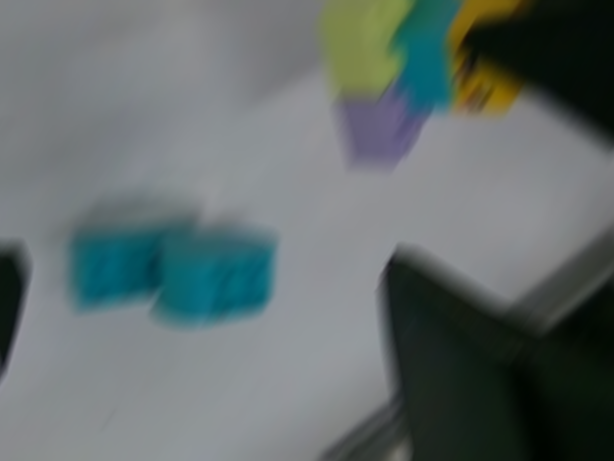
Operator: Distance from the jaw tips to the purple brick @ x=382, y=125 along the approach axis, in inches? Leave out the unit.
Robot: 3.4
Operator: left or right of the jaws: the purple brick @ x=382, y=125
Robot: right
